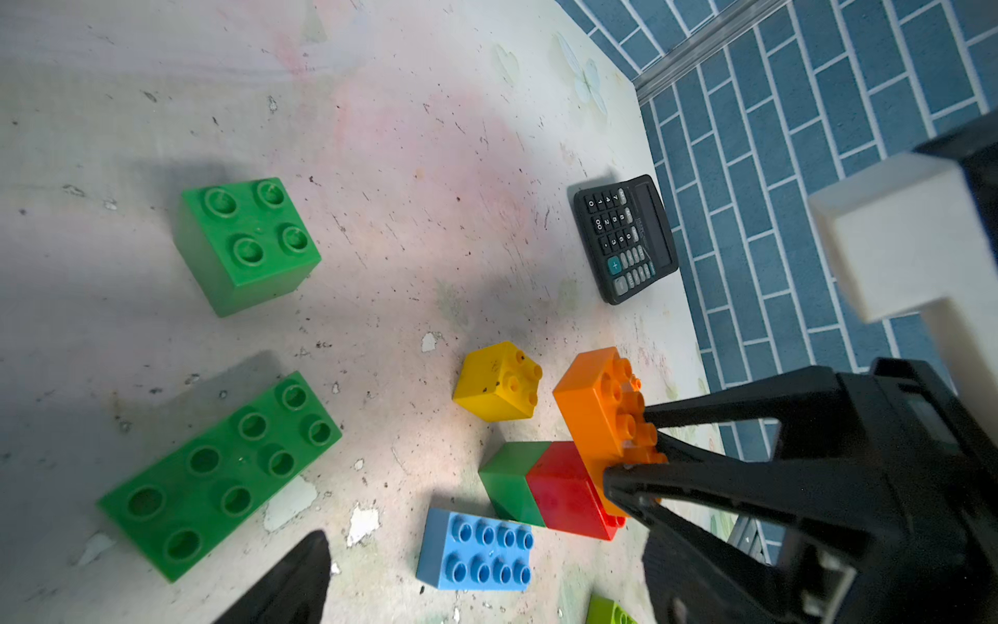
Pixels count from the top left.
side shift to align with the yellow brick seen at [500, 375] - 0.7 centimetres to the right
the yellow brick seen at [500, 375] depth value - 19.0 centimetres
the green brick seen at [192, 497] left/right from fingers - 9.3 centimetres to the left
the green brick seen at [192, 497] z distance from camera - 10.9 centimetres
